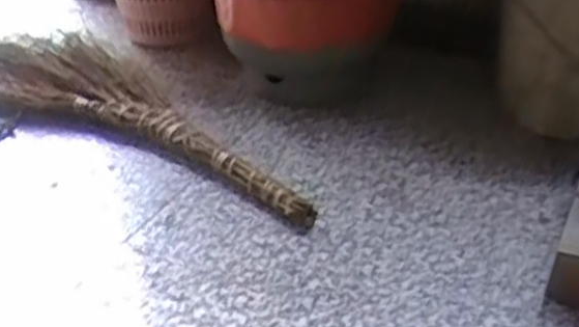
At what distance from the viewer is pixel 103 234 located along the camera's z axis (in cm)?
112.7

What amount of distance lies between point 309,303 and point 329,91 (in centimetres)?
52.3

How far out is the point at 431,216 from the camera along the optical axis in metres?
1.13

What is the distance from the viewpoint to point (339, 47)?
4.358ft

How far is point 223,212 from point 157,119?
233 millimetres

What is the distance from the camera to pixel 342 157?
1262 mm

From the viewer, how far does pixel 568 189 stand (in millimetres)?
1145

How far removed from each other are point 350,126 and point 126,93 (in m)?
0.39

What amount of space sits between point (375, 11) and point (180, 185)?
1.343 ft

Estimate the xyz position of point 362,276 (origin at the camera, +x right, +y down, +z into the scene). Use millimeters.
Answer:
(94, 147, 1022)

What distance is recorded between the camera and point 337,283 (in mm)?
1010

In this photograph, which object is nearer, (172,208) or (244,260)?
(244,260)

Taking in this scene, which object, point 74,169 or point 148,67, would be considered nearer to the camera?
point 74,169

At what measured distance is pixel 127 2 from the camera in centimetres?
157.7

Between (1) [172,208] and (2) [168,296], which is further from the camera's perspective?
(1) [172,208]

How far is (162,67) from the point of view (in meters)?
1.56

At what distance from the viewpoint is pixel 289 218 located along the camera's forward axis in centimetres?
111.1

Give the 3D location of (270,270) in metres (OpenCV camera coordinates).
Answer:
(-0.025, 0.141, 1.040)

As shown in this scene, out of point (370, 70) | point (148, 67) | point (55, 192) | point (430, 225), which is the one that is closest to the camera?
point (430, 225)

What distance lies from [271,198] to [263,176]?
1.93 inches

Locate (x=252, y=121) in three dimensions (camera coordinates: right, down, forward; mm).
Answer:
(-64, -71, 1354)

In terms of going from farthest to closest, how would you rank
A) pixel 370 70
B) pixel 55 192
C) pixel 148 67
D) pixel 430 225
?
pixel 148 67
pixel 370 70
pixel 55 192
pixel 430 225

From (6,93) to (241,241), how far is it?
0.57 meters
